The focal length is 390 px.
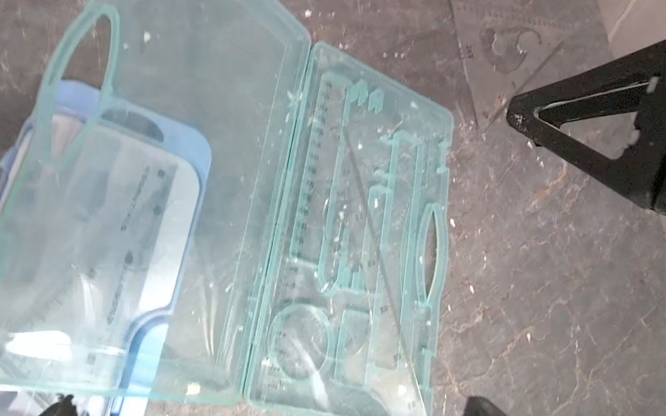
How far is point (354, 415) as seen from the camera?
0.283 metres

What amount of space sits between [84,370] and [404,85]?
32.5 centimetres

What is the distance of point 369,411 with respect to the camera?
11.44 inches

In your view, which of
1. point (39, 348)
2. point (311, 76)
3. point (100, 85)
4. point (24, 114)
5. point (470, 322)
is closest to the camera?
point (39, 348)

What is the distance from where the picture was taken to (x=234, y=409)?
238mm

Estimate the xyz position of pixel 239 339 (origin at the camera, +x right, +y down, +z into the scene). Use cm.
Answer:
(-6.2, 7.9, 24.7)

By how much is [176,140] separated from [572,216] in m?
0.429

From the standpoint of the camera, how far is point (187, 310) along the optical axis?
0.762 feet

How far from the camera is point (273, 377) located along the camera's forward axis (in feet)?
0.839

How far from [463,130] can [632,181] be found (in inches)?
8.89

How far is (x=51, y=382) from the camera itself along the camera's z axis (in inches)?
6.70

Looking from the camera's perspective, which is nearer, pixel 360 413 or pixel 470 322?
pixel 360 413

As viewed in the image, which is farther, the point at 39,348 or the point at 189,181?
the point at 189,181

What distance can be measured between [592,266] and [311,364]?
1.168 ft

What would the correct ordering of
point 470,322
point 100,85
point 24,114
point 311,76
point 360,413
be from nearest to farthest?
point 24,114, point 100,85, point 360,413, point 311,76, point 470,322

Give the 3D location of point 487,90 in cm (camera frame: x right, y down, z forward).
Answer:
(15.4, -11.4, 43.6)

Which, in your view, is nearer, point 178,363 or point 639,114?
point 639,114

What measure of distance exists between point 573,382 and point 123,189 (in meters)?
0.438

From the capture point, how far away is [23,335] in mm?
167

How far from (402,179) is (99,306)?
251 millimetres

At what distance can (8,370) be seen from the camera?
162mm

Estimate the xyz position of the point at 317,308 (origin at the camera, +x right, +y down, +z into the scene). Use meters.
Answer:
(-0.013, 0.067, 0.282)

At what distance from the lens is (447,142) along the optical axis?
38.8 centimetres
